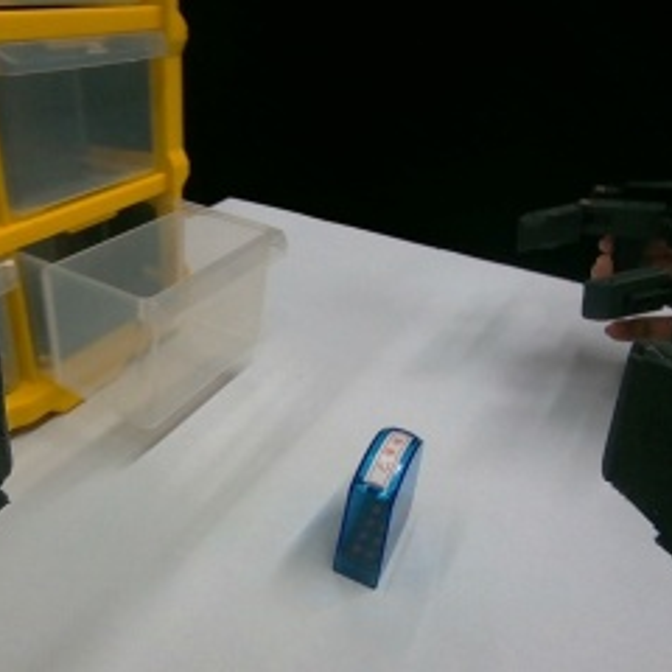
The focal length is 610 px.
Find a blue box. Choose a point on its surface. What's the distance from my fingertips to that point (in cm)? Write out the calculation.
Where the fingertips would meet: at (301, 376), depth ~ 11.4 cm
Blue box: at (379, 505), depth ~ 24.9 cm
Ahead = object depth - fingertip depth = 24.9 - 11.4 = 13.5 cm
Right of the fingertips ~ 4.4 cm
Down from the fingertips ~ 6.2 cm
Straight-line distance = sqrt(ahead**2 + right**2 + down**2) = sqrt(13.5**2 + 4.4**2 + 6.2**2) = 15.5 cm
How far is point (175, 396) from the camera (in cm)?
33.1
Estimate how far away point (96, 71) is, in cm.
32.2
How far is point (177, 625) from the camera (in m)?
0.254
